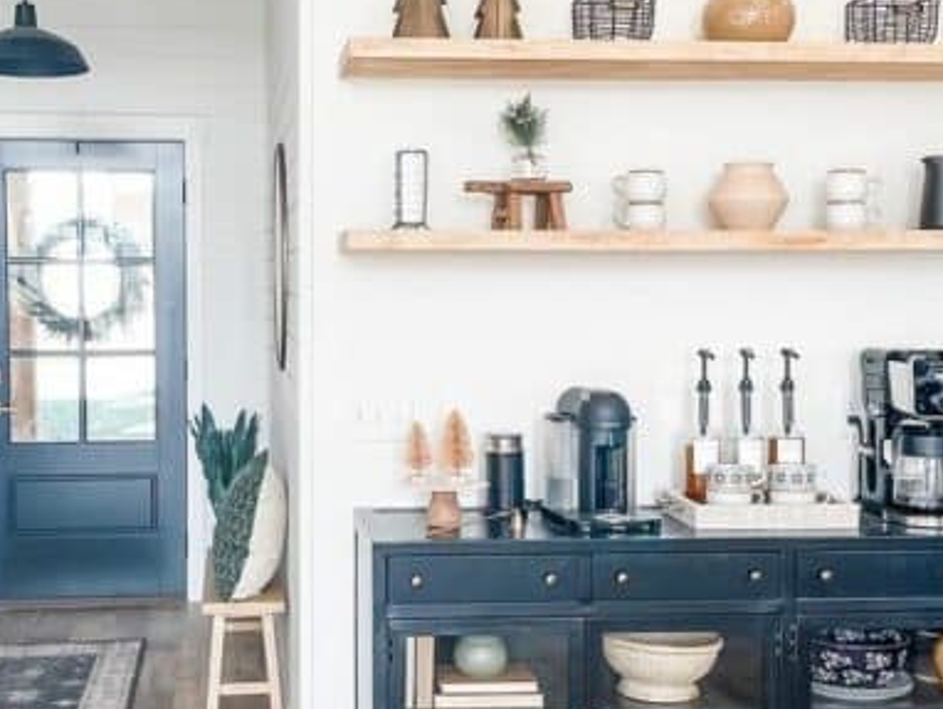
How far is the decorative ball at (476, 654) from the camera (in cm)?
282.6
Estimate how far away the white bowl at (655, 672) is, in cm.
284.2
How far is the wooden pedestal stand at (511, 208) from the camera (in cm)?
307.4
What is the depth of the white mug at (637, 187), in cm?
304.3
